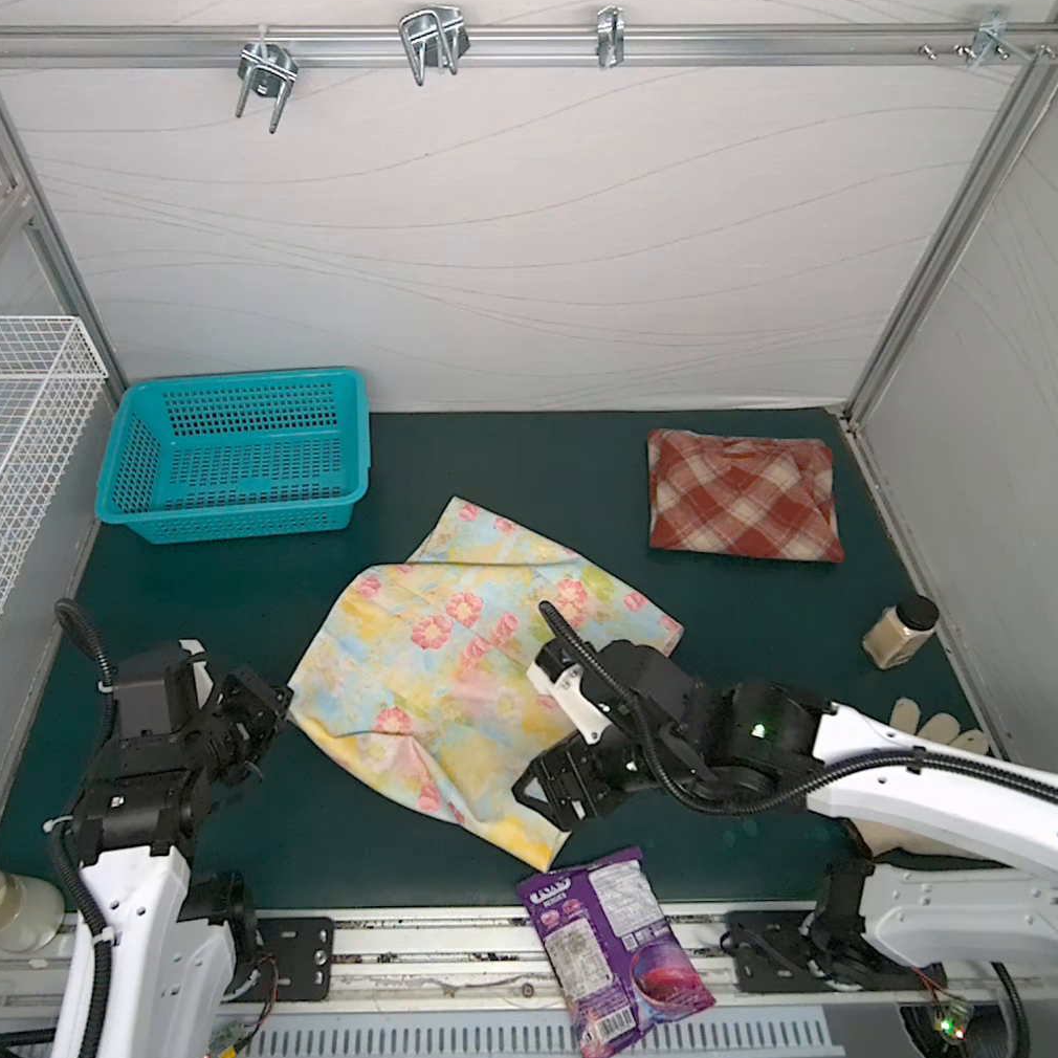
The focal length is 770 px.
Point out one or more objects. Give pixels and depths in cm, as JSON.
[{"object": "red plaid skirt", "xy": [747, 494], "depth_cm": 110.3}, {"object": "purple snack bag", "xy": [620, 964], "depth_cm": 72.5}, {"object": "small jar black lid", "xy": [904, 629], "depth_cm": 90.3}, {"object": "teal plastic basket", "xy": [278, 454], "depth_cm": 118.8}]
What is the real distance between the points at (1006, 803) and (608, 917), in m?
0.42
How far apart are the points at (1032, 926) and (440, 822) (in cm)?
52.3
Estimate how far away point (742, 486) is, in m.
1.11
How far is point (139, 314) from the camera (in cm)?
112.8
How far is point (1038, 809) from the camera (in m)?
0.46
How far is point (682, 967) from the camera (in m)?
0.73
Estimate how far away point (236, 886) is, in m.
0.68
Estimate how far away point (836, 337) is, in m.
1.18
